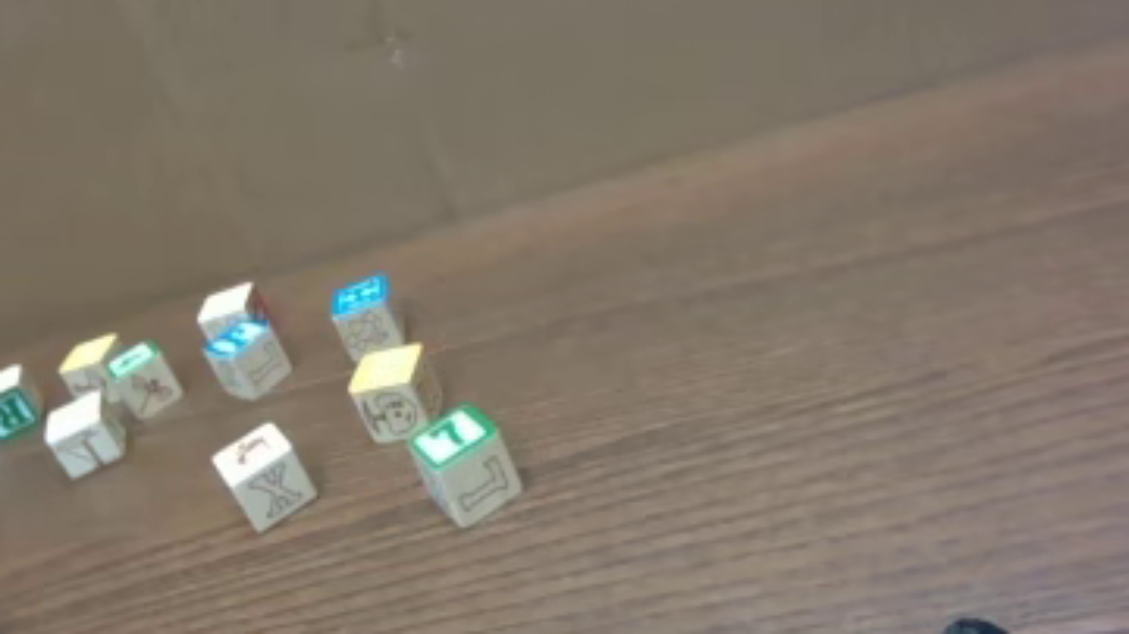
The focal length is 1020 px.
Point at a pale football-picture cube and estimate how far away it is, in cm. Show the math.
Position in the image: (261, 469)
Opposite edges: (242, 440), (289, 514)
Size in the image = √((289 − 242)² + (514 − 440)²) = 88 px
True size ≈ 3.8 cm
Distance = focal length × true size ÷ size in the image = 1020 × 3.8 ÷ 88 = 44.0 cm
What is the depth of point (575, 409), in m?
0.43
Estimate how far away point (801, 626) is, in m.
0.30
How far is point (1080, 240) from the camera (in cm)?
40.1
